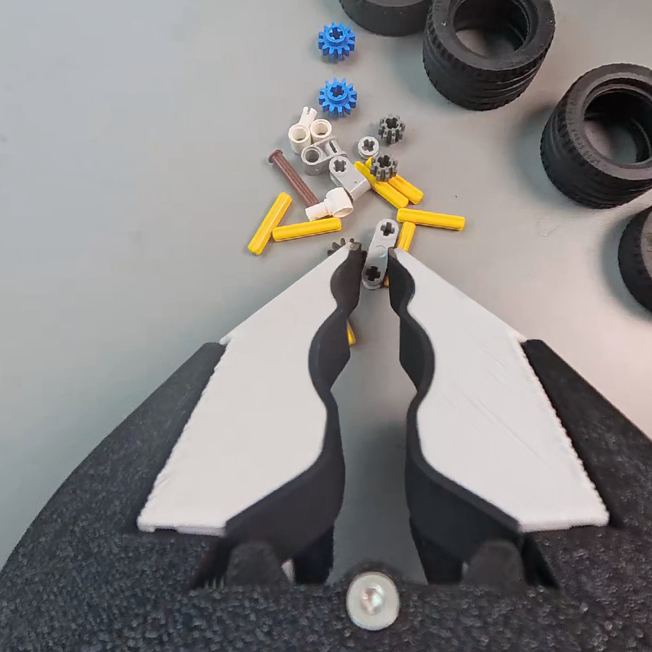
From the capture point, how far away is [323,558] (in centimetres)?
14.9

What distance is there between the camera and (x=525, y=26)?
0.511ft

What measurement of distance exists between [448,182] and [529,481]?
12.2 centimetres

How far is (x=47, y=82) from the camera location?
182 mm

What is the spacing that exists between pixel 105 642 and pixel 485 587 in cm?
4.0

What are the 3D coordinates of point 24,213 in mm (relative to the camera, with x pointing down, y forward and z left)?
(-40, 175, 102)

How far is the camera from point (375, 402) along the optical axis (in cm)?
15.4

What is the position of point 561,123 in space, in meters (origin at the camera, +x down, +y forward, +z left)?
(-0.066, 0.141, -0.077)

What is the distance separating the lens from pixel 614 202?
14.9 centimetres

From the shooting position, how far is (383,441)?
0.152 m

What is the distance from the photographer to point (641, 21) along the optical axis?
16.4 cm

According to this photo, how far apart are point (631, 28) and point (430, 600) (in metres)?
0.213

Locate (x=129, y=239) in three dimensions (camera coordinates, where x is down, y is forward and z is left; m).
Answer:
(-0.031, 0.170, 0.066)

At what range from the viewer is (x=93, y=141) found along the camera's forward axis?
0.580 ft

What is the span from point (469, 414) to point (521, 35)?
0.518 ft

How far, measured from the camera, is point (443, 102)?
0.549ft
